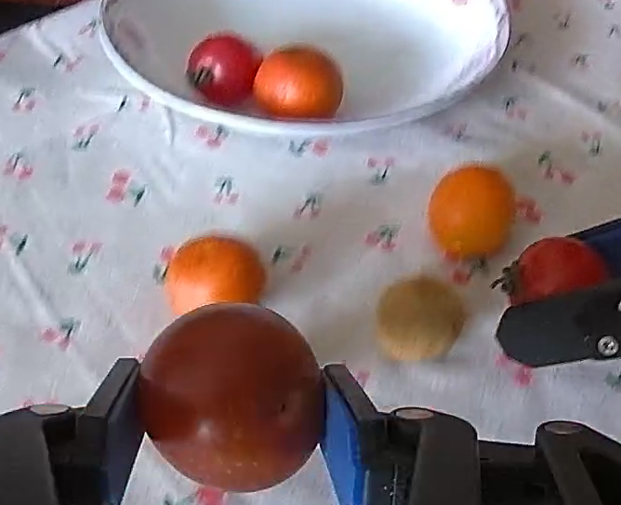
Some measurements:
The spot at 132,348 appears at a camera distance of 21 cm.
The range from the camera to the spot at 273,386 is 13 cm.
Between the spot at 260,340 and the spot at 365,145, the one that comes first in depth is the spot at 260,340.
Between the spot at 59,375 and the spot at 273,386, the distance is 10 cm.
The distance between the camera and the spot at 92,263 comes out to 24 cm.
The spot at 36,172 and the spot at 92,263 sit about 5 cm from each other.
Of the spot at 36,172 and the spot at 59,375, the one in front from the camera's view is the spot at 59,375.
